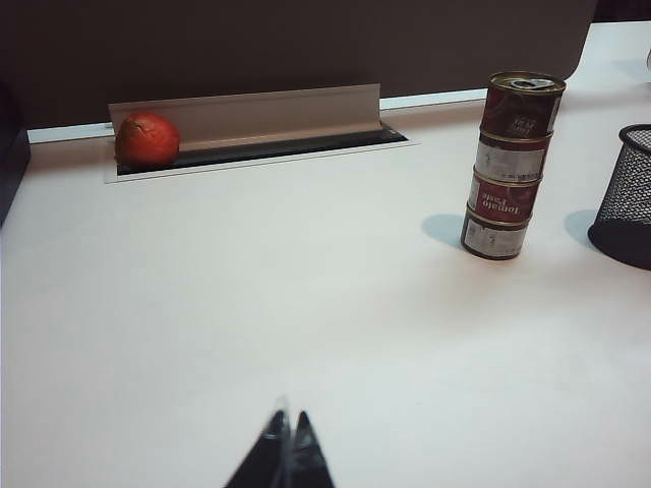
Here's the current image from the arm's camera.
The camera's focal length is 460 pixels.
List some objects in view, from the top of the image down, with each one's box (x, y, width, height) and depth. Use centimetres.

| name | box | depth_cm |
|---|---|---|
| tomato paste can | [481, 72, 85, 66] | 32.2 |
| black mesh pen holder | [588, 124, 63, 145] | 40.4 |
| tomato paste can | [475, 131, 76, 52] | 34.7 |
| tomato paste can | [468, 169, 72, 54] | 36.7 |
| tomato paste can | [461, 208, 68, 52] | 38.6 |

